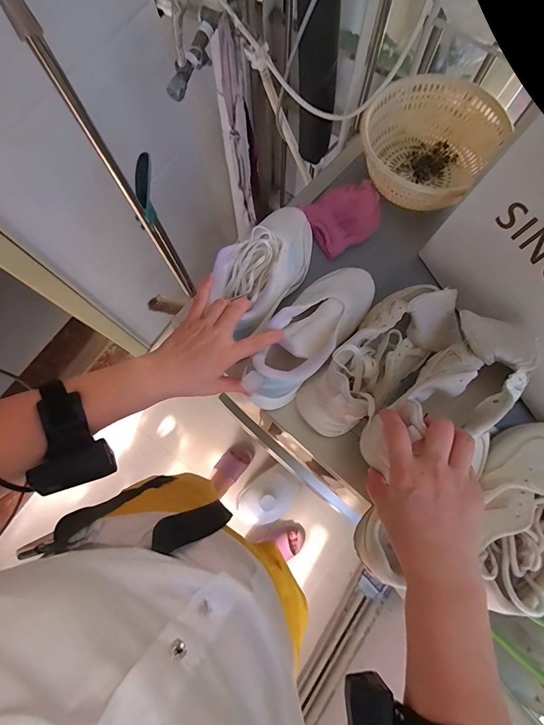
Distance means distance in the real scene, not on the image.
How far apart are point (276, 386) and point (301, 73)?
50.9cm

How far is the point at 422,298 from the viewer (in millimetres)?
453

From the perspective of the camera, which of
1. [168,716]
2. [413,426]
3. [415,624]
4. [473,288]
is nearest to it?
[168,716]

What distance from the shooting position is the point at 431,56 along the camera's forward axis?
65.0 cm

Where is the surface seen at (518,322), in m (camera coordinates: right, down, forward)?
(0.326, -0.053, 0.455)

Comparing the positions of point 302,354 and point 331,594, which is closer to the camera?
point 302,354

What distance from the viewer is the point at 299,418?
0.519 metres

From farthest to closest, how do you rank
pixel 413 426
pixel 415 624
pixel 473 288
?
pixel 473 288 → pixel 413 426 → pixel 415 624

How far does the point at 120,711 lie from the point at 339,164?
709 mm

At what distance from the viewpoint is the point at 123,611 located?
8.90 inches

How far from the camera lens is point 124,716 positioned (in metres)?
0.168

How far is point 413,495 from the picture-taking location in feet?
0.978

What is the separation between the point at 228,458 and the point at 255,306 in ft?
2.879

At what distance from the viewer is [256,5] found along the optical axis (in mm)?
792

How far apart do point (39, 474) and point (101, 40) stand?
0.745 metres

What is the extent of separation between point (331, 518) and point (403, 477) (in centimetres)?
98.0

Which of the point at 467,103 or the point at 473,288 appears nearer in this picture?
the point at 473,288

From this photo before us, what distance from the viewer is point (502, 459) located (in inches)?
17.49

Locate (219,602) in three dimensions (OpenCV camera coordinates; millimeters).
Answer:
(-44, 205, 293)

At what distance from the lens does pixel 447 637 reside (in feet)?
0.829

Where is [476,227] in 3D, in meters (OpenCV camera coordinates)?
(0.271, -0.178, 0.455)

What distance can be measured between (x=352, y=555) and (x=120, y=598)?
1.099 m

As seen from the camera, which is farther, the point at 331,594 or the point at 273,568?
the point at 331,594
